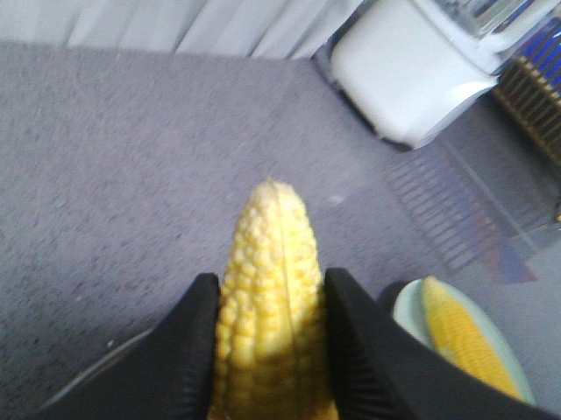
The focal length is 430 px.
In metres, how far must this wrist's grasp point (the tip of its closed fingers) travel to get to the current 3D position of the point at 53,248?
0.22

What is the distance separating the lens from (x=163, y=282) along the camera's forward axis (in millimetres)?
317

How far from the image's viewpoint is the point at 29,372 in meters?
0.24

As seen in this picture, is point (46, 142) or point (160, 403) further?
point (46, 142)

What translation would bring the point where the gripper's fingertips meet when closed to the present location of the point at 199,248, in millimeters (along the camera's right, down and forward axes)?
(-59, 17, 232)

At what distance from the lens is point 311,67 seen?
676 millimetres

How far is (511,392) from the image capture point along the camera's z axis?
39.9 cm

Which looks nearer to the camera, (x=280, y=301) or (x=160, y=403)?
(x=160, y=403)

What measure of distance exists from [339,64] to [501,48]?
23.1 centimetres

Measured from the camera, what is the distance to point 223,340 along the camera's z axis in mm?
82

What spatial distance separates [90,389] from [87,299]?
235 millimetres

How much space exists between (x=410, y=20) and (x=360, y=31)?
3.26 inches

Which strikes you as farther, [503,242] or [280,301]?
[503,242]

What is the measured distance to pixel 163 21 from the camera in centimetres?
45.0

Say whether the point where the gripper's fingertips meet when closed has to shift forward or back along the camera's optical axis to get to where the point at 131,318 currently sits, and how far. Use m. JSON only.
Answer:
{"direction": "forward", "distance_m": 0.168}

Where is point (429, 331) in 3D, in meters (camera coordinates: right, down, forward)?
(0.158, 0.141, 0.435)

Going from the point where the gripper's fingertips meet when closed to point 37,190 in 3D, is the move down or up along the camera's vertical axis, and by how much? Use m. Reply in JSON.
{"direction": "up", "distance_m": 0.030}

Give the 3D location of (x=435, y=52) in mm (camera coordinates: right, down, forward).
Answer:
(213, -179, 567)

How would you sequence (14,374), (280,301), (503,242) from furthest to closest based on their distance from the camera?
(503,242) → (14,374) → (280,301)

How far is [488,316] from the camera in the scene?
551 mm

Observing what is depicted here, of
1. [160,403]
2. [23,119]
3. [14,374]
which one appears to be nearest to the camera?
[160,403]

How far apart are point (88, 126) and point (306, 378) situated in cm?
33.9

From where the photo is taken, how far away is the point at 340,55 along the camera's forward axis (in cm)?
66.1

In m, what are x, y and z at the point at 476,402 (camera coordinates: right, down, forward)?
(0.029, 0.030, 0.062)

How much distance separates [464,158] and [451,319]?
496 mm

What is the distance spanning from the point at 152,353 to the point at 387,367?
1.55 inches

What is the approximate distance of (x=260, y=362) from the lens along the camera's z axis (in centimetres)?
8.0
